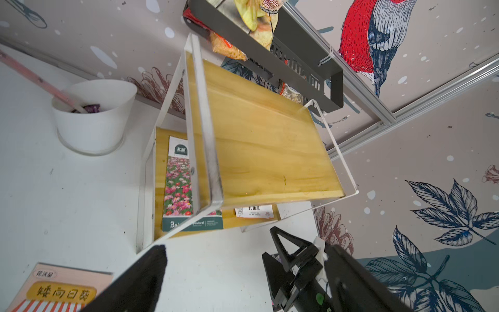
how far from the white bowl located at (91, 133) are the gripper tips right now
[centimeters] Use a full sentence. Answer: Measured from the fingertips, the white bowl is 39.2 centimetres away.
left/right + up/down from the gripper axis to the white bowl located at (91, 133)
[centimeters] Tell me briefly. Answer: It's 29.8 centimetres to the left and 3.3 centimetres down.
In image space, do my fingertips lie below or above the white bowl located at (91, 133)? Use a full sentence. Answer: The fingertips appear below the white bowl located at (91, 133) in the image.
